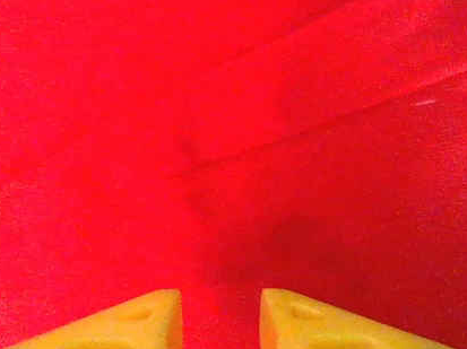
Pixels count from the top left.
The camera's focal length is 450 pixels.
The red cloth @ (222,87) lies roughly 0.047 m from the fingertips.
